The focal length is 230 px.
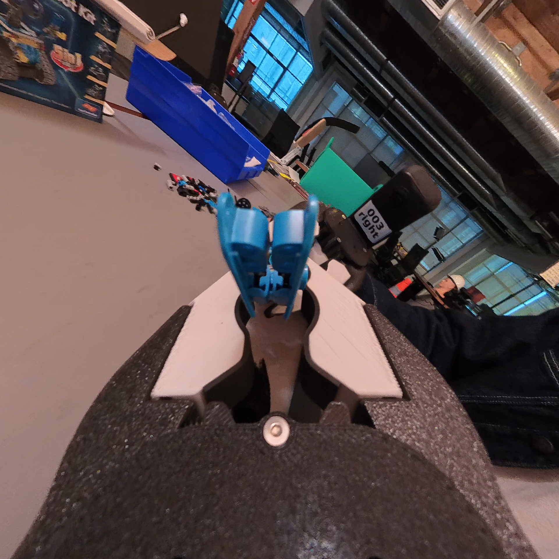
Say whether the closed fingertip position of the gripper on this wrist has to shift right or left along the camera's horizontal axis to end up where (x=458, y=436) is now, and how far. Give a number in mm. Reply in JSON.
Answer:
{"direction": "right", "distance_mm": 42}

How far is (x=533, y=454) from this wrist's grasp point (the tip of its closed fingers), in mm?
348

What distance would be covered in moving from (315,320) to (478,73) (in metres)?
4.014

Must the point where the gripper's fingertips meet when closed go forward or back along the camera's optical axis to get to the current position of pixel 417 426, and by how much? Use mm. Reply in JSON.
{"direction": "back", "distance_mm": 96}

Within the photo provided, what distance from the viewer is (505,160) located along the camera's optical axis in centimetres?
388.4

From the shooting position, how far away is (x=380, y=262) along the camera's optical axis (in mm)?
4512

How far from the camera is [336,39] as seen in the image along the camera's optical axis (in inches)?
174.04

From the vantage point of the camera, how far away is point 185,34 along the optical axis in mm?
387

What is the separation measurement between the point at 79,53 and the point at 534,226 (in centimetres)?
628.3

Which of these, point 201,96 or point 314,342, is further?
point 201,96

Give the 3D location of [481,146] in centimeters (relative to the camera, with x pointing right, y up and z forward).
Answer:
(343.7, 226.1, 398.1)

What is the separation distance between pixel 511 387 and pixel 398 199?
284 mm

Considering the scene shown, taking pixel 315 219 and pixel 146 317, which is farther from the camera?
pixel 146 317

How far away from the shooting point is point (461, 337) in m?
0.383

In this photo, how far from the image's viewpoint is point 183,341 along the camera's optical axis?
3.07 inches

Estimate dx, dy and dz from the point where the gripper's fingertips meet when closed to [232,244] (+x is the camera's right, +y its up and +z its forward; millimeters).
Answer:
(-11, -6, -97)

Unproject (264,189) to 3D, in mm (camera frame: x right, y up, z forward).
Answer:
(-49, 290, 753)

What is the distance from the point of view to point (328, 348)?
0.076m

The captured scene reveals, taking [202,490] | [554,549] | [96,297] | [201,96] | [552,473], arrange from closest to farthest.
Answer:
[202,490] < [96,297] < [554,549] < [552,473] < [201,96]

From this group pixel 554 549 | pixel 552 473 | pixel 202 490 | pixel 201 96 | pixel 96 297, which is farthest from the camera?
pixel 201 96

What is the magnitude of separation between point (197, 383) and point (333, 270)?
0.166 meters

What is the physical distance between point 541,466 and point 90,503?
392 mm

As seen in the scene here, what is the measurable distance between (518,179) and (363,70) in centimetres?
338.8

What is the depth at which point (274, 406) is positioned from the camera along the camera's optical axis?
0.208 meters

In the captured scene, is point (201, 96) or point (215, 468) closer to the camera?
point (215, 468)

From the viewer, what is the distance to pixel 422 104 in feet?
13.430

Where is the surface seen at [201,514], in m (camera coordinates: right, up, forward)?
(-0.013, -0.041, 0.041)
